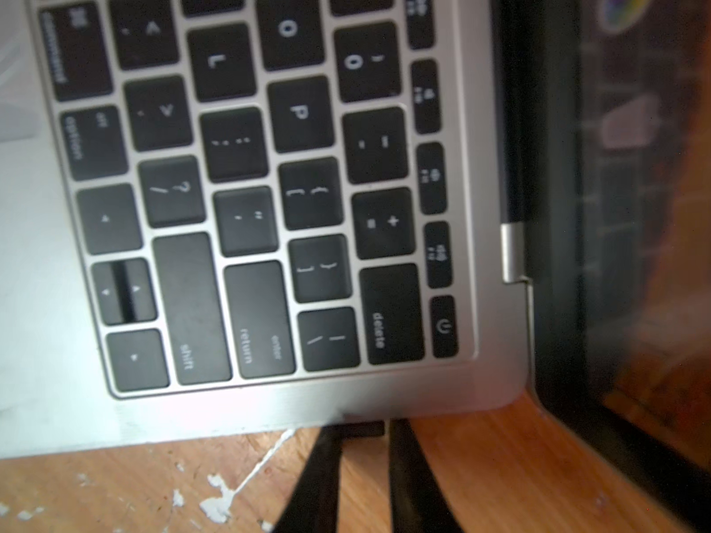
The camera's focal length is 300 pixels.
What is the true 3D distance from the spot at pixel (393, 197) to the spot at pixel (93, 149), in cm? Round it.
My estimate is 8 centimetres.
From this vantage point, how far off is the spot at pixel (534, 487), in cm? Round it.
The depth is 10 centimetres.
How far into the scene is the spot at pixel (379, 377), counting from the camera, in cm? Round it.
Close to 9 centimetres.
Check whether the distance from the camera to the spot at pixel (393, 197) is below 4 centimetres. True or false?
False.
What is the distance between the camera and the spot at pixel (121, 180), in cm? Round it.
Around 8 centimetres.
Range to the spot at pixel (93, 149), in cm? Round it.
About 8 centimetres.
